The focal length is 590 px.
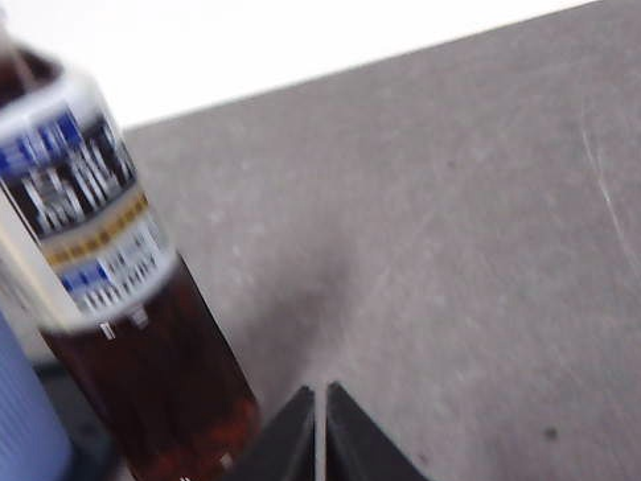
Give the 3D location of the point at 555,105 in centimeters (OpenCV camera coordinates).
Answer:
(18.2, -10.5, 46.9)

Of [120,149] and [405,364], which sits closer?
[120,149]

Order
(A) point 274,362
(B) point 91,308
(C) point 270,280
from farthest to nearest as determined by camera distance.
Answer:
1. (C) point 270,280
2. (A) point 274,362
3. (B) point 91,308

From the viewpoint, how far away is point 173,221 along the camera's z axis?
0.478m

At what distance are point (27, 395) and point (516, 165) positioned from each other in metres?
0.325

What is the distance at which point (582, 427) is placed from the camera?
0.233m

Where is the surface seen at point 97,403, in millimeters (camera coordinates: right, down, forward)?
(-86, 63, 227)

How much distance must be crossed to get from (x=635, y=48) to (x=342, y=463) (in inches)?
21.14

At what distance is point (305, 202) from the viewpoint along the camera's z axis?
44.6 cm

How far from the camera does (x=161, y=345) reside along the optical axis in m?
0.215

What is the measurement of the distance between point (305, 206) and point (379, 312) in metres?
0.143

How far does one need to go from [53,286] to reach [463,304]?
20.0 centimetres

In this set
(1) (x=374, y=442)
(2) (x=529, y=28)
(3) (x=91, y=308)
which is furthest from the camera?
(2) (x=529, y=28)

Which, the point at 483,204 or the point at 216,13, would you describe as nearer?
the point at 483,204

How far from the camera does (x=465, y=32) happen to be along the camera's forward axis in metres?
0.656

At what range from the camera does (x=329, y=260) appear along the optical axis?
0.374 metres

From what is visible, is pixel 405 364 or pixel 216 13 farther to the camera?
pixel 216 13

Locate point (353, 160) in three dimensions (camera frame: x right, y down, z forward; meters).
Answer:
(0.027, -0.065, 0.485)

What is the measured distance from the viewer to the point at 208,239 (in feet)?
1.434

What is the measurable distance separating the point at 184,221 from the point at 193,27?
11.07 inches

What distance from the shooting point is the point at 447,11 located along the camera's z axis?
64.4 cm

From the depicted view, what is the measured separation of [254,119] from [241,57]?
0.310 ft

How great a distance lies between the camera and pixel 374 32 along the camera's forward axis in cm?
65.5
